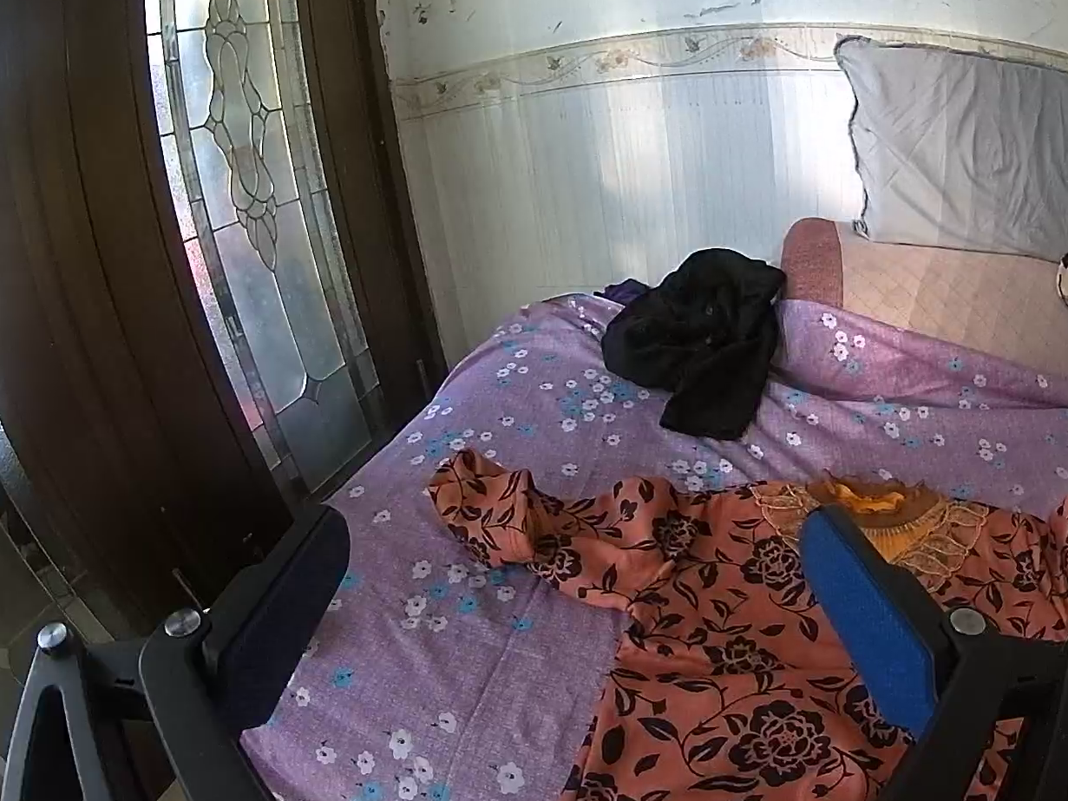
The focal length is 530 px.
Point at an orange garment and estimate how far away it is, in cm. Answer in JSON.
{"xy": [738, 746], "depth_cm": 29.8}
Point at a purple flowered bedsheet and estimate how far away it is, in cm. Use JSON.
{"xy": [430, 719], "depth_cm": 36.5}
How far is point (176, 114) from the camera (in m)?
0.64
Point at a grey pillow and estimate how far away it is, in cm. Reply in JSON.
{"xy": [974, 151], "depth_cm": 67.6}
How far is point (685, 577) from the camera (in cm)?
48.3
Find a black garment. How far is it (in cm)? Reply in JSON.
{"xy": [700, 335], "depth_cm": 82.7}
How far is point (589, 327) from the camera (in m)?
0.98
